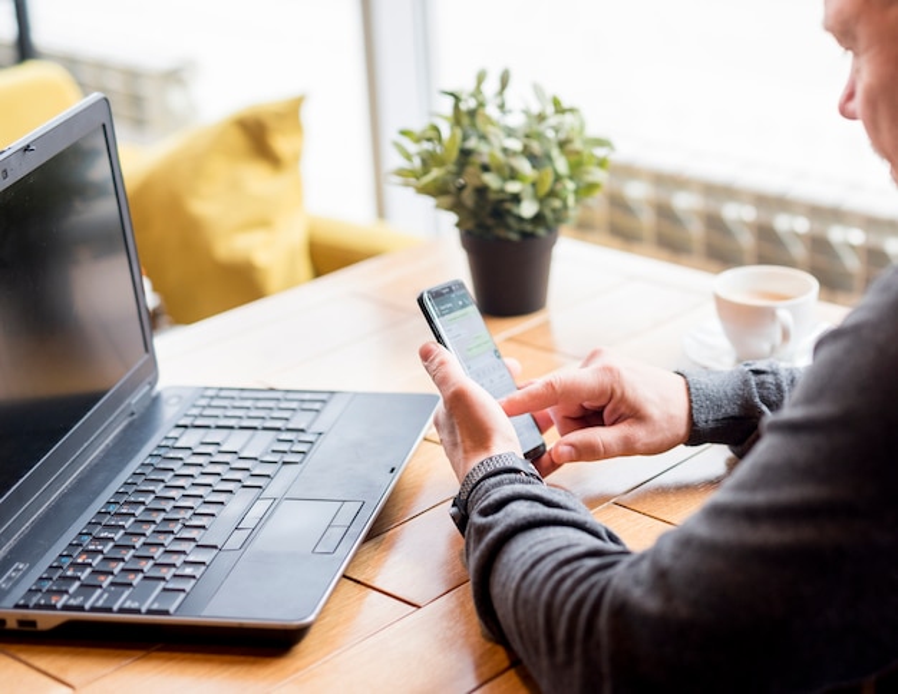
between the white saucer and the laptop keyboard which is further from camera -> The white saucer
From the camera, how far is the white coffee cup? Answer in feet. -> Approx. 5.4 feet
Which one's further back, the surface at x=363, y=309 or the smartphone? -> The surface at x=363, y=309
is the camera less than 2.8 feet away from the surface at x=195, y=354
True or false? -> False
